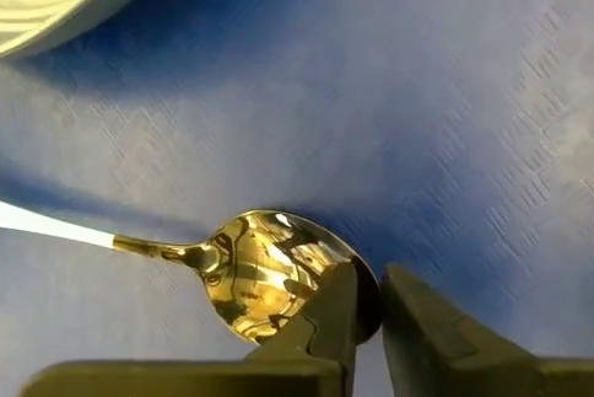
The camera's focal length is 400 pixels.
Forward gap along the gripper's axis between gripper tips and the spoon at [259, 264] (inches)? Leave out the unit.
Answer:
0.2
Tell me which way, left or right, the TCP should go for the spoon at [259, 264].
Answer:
left
